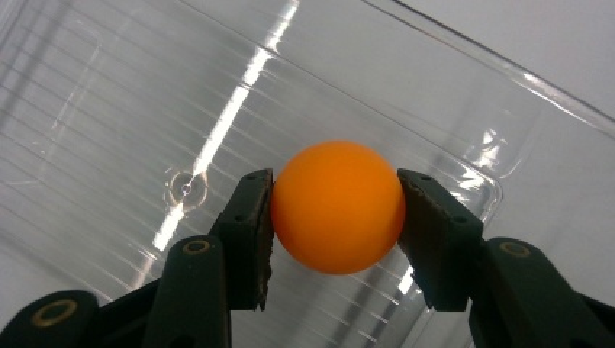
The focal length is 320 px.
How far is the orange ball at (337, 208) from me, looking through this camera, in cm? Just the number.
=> 7.4
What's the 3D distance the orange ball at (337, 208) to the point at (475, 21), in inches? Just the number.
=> 5.2
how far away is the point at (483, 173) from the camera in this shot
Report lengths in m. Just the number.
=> 0.150
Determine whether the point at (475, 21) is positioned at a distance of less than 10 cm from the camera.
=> no
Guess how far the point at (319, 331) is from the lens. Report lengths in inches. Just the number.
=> 6.1
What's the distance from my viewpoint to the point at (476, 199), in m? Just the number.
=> 0.150
